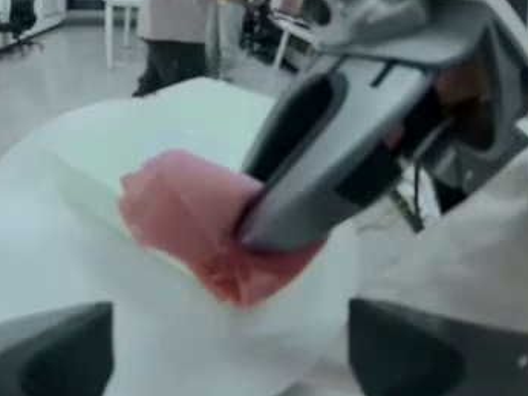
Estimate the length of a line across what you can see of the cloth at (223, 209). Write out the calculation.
Physical size ≈ 5.7 cm
Edge pixels: (185, 266), (247, 176)
Size in pixels = √((247 − 185)² + (266 − 176)²) = 109 px
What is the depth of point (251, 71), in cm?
303.0
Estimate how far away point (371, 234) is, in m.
1.302
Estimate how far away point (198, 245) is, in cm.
11.3
